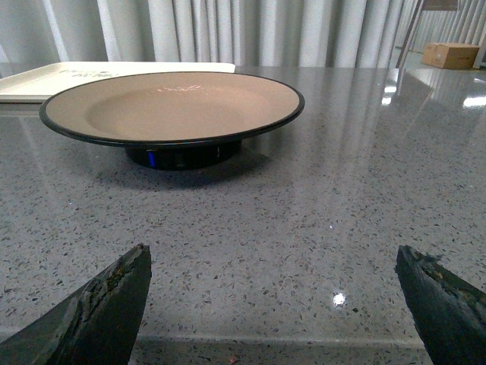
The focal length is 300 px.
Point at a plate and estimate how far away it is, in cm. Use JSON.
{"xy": [176, 110], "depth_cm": 33.2}
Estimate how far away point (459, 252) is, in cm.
17.1
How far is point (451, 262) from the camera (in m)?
0.163
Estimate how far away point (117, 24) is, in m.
0.655
